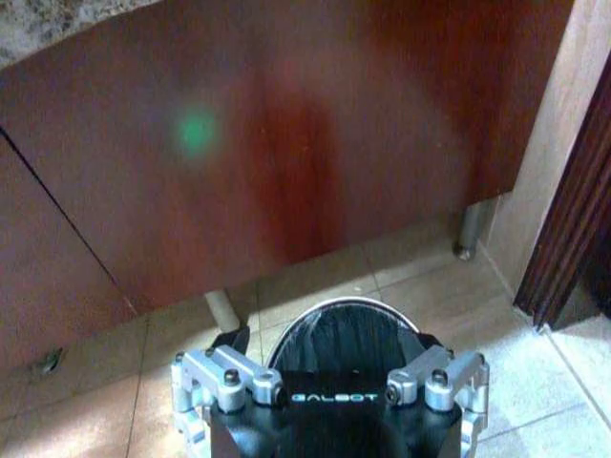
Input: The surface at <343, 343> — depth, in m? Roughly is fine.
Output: about 0.51m
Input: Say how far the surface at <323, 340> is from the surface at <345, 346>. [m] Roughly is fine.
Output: about 0.04m
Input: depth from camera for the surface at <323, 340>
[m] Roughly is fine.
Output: about 0.51m
